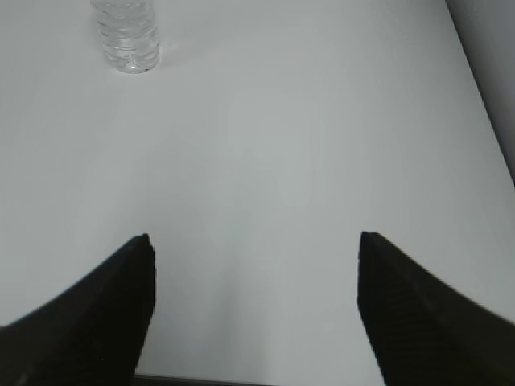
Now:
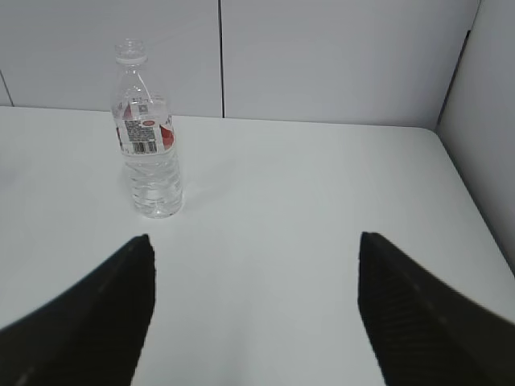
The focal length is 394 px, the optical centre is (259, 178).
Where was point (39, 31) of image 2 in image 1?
out of view
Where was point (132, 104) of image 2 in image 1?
out of view
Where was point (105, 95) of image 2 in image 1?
out of view
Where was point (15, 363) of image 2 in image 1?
on the gripper
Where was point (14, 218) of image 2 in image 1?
out of view
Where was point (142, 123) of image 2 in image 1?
out of view
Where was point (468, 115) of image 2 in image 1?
out of view
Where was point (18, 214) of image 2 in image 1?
out of view
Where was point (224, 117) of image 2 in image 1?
out of view
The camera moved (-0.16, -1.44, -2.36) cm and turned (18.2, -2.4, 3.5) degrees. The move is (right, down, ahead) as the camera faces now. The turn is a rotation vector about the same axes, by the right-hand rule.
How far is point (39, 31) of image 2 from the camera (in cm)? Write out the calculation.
In image 1: out of view, so can't triangulate
Depth by eye ≈ 64.1 cm
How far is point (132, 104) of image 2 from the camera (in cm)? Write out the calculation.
In image 1: out of view, so can't triangulate
Depth by eye ≈ 42.3 cm
